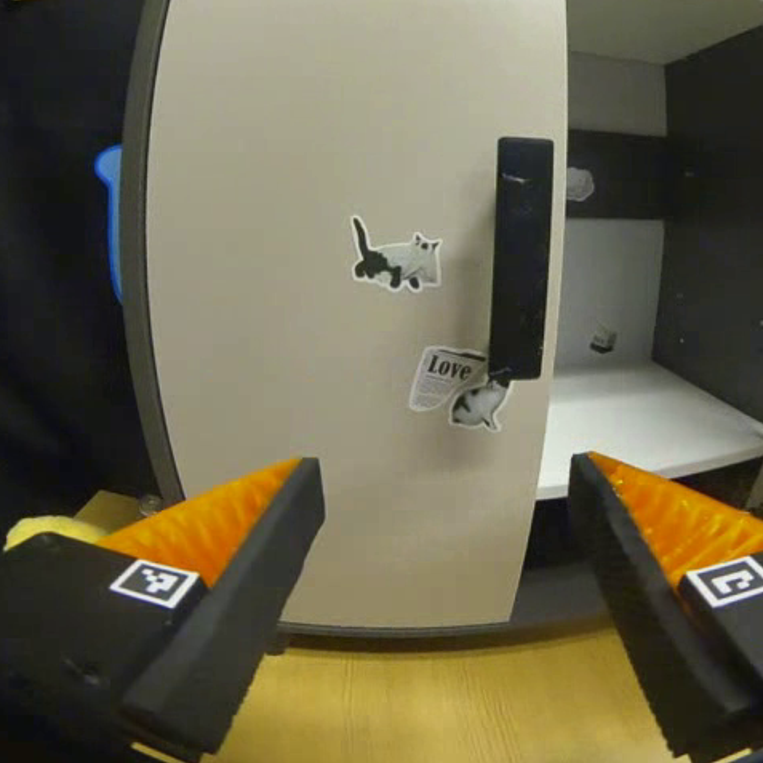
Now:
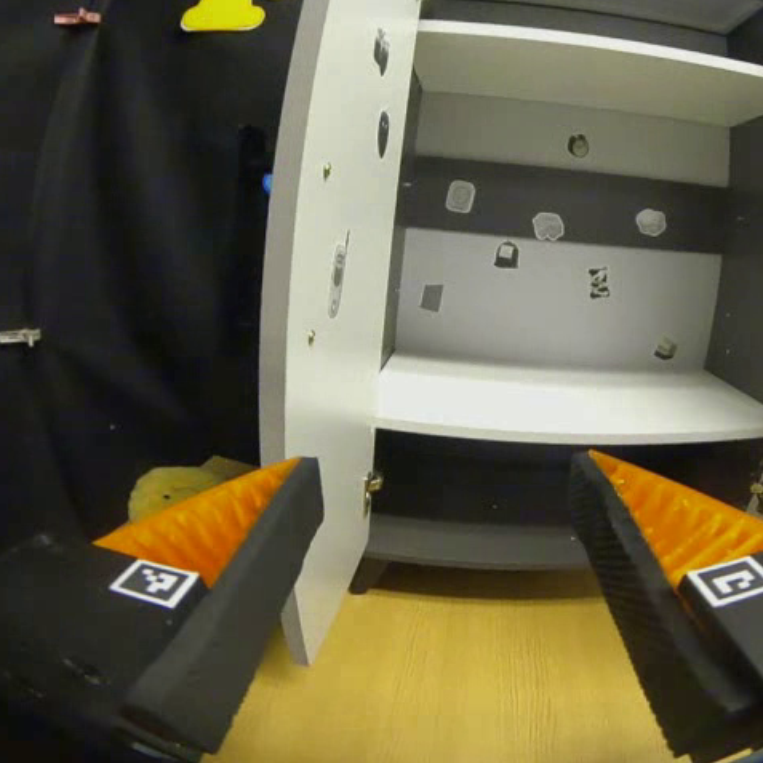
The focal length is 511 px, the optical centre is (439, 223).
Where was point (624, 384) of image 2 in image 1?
[568, 391]
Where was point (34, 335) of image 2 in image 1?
out of view
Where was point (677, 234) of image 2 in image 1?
[607, 197]
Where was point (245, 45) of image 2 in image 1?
[81, 13]
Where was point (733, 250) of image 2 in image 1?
[680, 214]
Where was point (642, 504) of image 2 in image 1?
on the gripper
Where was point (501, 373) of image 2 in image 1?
hidden
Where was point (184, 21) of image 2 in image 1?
out of view
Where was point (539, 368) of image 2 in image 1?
hidden
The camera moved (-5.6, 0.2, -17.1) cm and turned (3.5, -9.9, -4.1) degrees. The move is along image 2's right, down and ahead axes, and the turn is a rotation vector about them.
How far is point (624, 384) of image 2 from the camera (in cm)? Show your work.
In image 1: (568, 391)
Lens distortion: too large to triangulate
Depth by eye ≈ 67.0 cm
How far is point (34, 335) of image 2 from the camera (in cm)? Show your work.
In image 1: out of view, so can't triangulate
Depth by eye ≈ 73.2 cm
